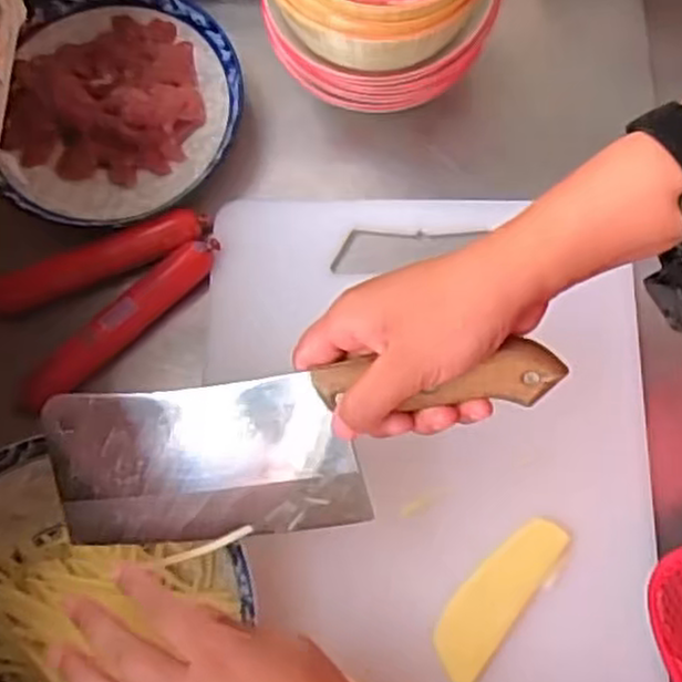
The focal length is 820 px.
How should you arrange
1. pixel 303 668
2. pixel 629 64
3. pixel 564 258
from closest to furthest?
pixel 564 258 < pixel 303 668 < pixel 629 64

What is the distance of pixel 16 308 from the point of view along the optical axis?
0.581 meters

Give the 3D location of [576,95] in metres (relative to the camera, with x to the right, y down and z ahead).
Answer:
(0.190, -0.198, 0.644)

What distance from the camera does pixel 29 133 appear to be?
601 millimetres

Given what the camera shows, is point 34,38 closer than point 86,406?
No

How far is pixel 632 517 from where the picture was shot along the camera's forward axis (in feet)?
1.804

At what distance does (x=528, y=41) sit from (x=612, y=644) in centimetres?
46.0

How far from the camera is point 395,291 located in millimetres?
372

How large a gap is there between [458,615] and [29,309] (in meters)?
0.357

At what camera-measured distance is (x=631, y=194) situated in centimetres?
33.3

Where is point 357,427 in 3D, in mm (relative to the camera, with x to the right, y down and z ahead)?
(8, 40, 390)

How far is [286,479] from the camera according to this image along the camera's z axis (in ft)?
1.411

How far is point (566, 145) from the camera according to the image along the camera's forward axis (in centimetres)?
62.6

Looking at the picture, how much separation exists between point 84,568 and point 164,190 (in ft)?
0.843

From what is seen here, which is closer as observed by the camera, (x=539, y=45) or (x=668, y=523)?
(x=668, y=523)

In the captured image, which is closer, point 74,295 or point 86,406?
point 86,406

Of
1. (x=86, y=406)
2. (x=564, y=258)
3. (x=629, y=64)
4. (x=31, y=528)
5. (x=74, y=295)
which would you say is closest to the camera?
(x=564, y=258)

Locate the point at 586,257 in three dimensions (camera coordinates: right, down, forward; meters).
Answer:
(0.105, -0.036, 0.348)

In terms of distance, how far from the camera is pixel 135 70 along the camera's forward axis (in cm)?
61.0

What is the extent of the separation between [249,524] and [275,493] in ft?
0.087

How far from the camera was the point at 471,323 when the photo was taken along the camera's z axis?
35.7 cm

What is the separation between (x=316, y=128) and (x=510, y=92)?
166 mm

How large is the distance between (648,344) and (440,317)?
268mm
